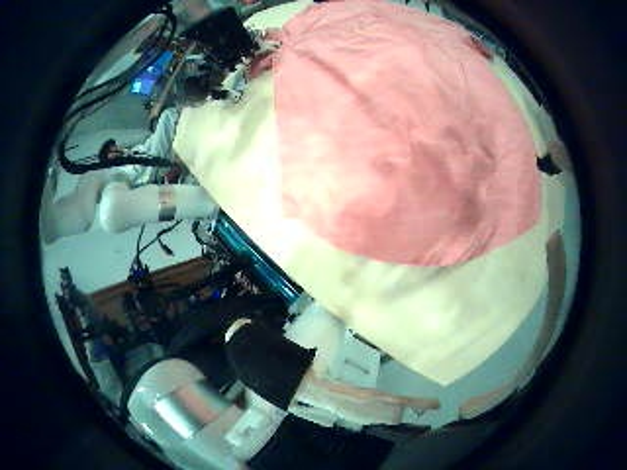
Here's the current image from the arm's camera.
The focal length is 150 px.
By my estimate, pixel [310, 177] is 207 millimeters from the camera.
In camera coordinates, pixel [404, 204] has a depth of 156 millimeters.
The camera is separated from pixel [402, 337] by 179 millimeters.
The distance between the camera and pixel [298, 277] comes out to 244 millimeters.
The estimated depth of pixel [388, 192] from the camera is 158 millimeters.
Between pixel [189, 245] and pixel [336, 300], the one lying at greater depth is pixel [189, 245].
